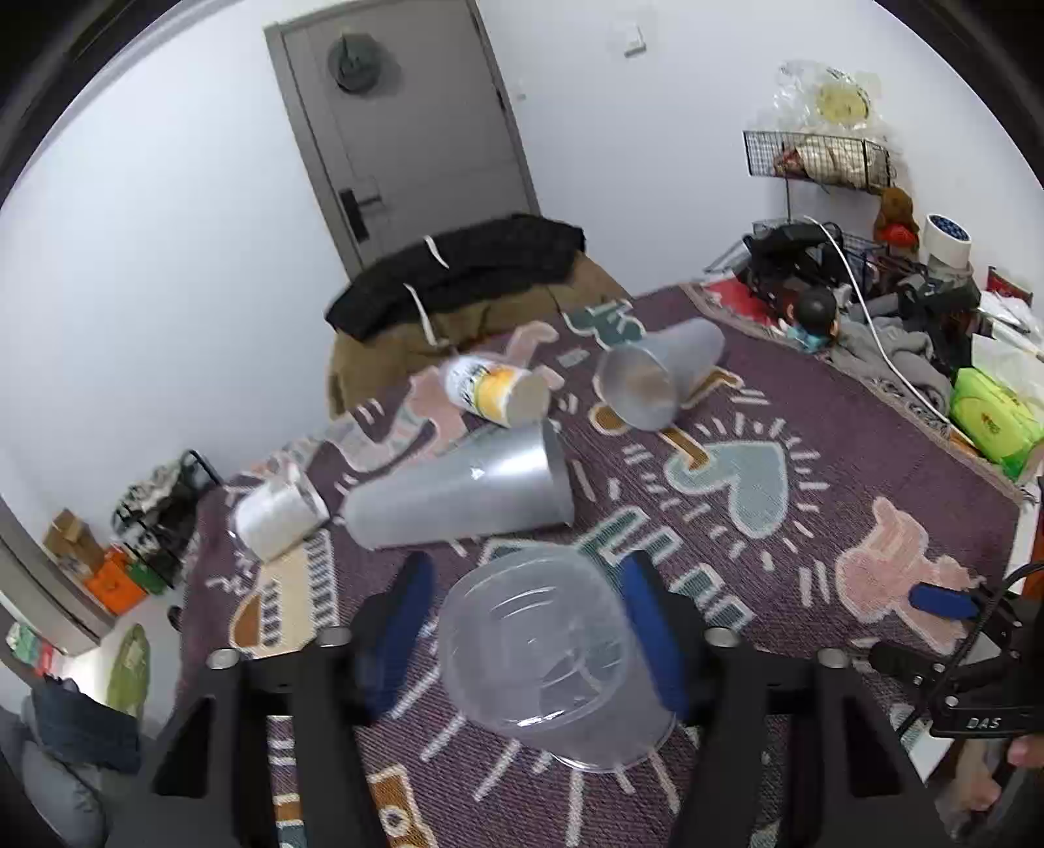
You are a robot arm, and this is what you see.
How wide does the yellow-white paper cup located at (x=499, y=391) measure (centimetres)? Around 6.6 cm across.
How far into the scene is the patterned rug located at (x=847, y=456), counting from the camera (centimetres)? It's 27.8 cm away.
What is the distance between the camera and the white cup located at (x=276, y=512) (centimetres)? Approximately 34.6 cm.
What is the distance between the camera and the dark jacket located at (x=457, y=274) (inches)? Its depth is about 26.2 in.
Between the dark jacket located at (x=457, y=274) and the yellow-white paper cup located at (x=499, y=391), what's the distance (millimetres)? About 392 mm, straight-line.
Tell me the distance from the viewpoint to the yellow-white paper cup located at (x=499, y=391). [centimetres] Maybe 39.0 cm.
